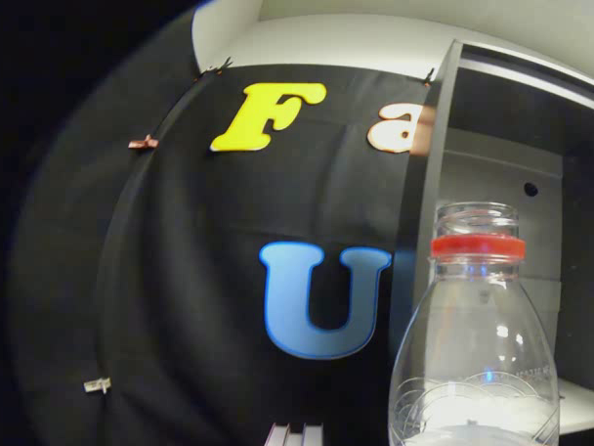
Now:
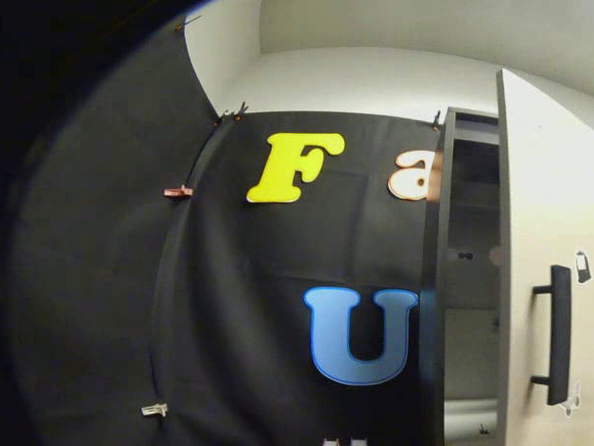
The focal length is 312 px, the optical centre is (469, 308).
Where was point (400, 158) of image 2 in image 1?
[384, 110]
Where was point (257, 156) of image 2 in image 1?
[230, 106]
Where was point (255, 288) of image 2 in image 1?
[208, 244]
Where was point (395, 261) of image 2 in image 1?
[367, 216]
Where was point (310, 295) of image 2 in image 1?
[266, 252]
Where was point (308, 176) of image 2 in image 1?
[280, 124]
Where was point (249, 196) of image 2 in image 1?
[214, 144]
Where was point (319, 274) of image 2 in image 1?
[280, 228]
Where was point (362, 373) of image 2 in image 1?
[322, 344]
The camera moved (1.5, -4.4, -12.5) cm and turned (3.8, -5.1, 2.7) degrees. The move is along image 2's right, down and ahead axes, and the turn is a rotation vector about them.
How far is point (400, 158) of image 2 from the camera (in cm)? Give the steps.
In image 1: (384, 110)
Lens distortion: too large to triangulate
Depth by eye ≈ 94.7 cm
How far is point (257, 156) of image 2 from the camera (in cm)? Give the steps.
In image 1: (230, 106)
Lens distortion: too large to triangulate
Depth by eye ≈ 75.2 cm
